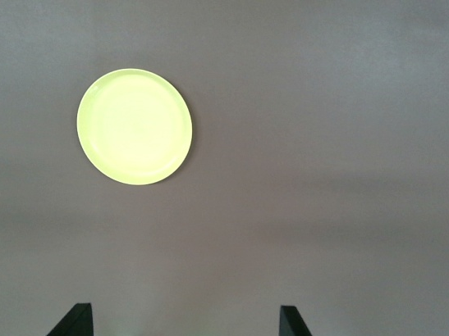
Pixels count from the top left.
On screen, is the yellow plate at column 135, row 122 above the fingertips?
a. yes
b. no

a

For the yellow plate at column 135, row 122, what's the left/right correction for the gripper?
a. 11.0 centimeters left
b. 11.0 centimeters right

a

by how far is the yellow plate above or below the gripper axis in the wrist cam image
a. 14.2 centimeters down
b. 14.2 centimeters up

b

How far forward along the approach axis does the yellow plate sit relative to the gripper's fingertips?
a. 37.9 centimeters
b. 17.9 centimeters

a

